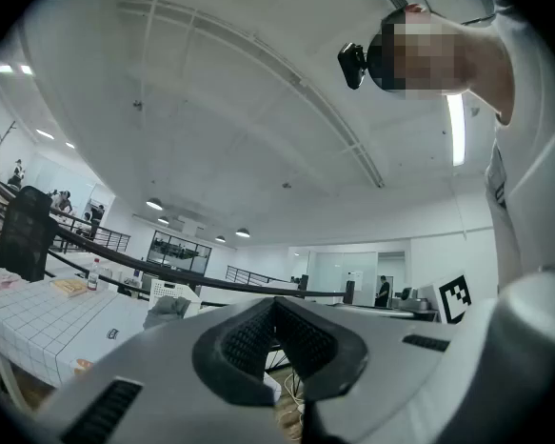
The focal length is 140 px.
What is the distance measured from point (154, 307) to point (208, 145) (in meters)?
3.370

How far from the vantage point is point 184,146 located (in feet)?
9.368

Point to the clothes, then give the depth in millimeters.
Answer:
(166, 309), 464 millimeters

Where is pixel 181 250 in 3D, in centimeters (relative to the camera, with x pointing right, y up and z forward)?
(-464.1, -137.1, 604.1)

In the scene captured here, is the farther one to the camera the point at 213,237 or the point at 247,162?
the point at 213,237

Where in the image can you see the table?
(30,326)

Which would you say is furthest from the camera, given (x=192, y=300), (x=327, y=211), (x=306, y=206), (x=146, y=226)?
(x=146, y=226)

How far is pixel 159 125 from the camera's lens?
2217 millimetres

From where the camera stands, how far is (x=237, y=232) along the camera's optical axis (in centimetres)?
487.3

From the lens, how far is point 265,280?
16.808ft

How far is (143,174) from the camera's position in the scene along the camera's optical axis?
3728 millimetres

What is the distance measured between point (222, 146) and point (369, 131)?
2.869 meters

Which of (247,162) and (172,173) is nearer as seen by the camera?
(247,162)

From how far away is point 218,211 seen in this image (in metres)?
5.900

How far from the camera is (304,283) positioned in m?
3.717

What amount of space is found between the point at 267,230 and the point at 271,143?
11.415ft

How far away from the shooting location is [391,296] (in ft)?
14.056

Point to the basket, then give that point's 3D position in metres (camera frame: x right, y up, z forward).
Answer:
[169,290], at (-0.706, -0.454, 0.751)

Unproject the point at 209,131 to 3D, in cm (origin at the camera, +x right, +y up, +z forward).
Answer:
(-137.1, 186.8, 249.0)

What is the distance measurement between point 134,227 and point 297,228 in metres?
7.452
